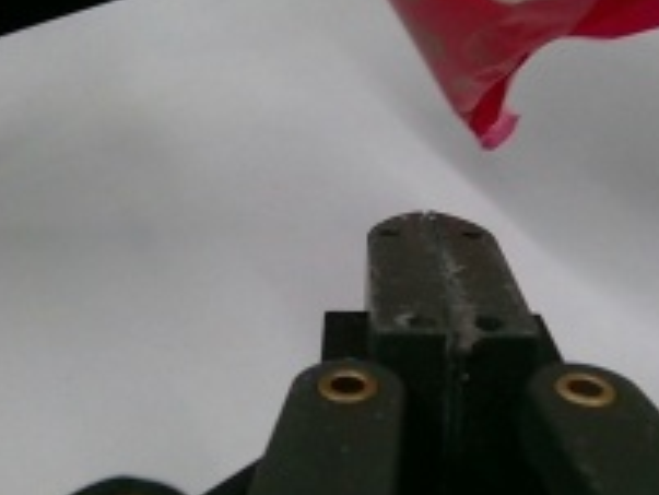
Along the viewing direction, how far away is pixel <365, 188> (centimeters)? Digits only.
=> 27.3
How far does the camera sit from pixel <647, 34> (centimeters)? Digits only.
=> 32.9
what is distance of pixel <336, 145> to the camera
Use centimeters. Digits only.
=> 29.6
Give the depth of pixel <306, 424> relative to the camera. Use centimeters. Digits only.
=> 6.7
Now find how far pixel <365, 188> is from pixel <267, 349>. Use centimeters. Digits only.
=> 7.9
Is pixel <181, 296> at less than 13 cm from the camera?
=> No
